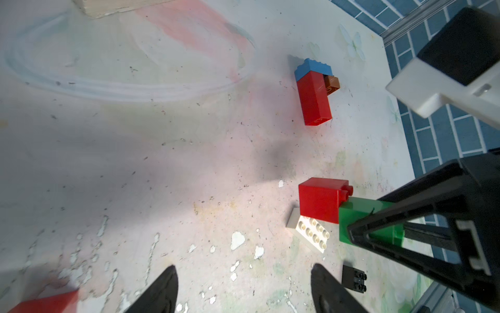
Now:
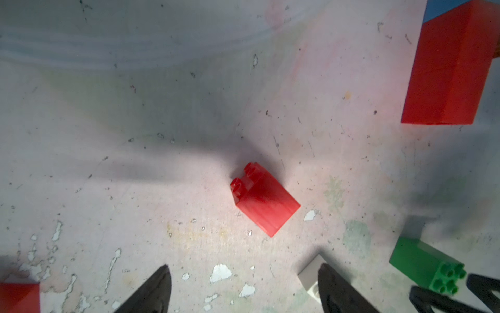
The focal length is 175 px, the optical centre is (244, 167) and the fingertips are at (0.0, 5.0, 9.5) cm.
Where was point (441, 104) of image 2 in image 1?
[318, 113]
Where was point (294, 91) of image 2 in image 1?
[252, 111]
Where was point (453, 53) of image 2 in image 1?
[313, 92]
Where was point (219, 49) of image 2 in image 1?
[210, 91]
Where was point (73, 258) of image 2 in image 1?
[116, 251]
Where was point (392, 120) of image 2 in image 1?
[301, 124]
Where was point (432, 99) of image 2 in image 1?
[313, 111]
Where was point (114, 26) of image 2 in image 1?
[150, 79]
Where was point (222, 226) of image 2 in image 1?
[231, 200]
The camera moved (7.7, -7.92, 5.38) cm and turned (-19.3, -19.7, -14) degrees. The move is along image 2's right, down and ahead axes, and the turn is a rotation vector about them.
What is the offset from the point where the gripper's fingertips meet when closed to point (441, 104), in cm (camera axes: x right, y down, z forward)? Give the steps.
Same point in image 1: (318, 113)
Lens distortion: small, but non-square pixels can throw off triangulation
Estimated depth ≈ 13.5 cm
Right of the camera ≈ 15.1 cm
Down from the camera ≈ -4.5 cm
From the fingertips = (right, down, depth) − fingertips = (15.1, -4.5, 13.5) − (0.0, 5.0, 9.5) = (15.1, -9.5, 4.0) cm
Between the fingers? no
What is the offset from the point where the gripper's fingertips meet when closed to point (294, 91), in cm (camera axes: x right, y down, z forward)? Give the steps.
Same point in image 1: (252, 111)
Lens distortion: small
Without the rotation = (252, 111) rotated by (19.3, 19.7, 14) degrees = (351, 38)
Disparity in x = 351 − 294 = 57 px
Pixels from centre = 351 − 244 = 107 px
Depth = (focal length × move right − pixels from centre × move ahead) ÷ disparity = (175 × 7.7 − 107 × 5.38) ÷ 57 = (1347.5 − 575.66) ÷ 57 = 771.84 ÷ 57 = 13.5 cm
Right of the camera ≈ 3.9 cm
Down from the camera ≈ -5.5 cm
From the fingertips = (right, down, depth) − fingertips = (3.9, -5.5, 13.5) − (0.0, 5.0, 9.5) = (3.9, -10.5, 4.0) cm
Between the fingers? no
